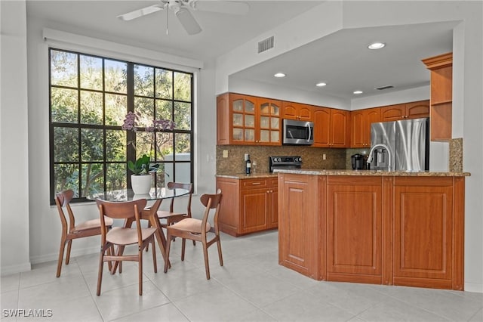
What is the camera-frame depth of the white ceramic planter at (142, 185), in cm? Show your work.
Edges: (131, 183), (152, 183)
Real size across the line of sight ~ 21.8 cm
Apparent size = 152 - 131 = 21 px
Focal length ~ 310 px
Distance = focal length * real size / apparent size = 310 * 21.8 / 21 = 321.8 cm
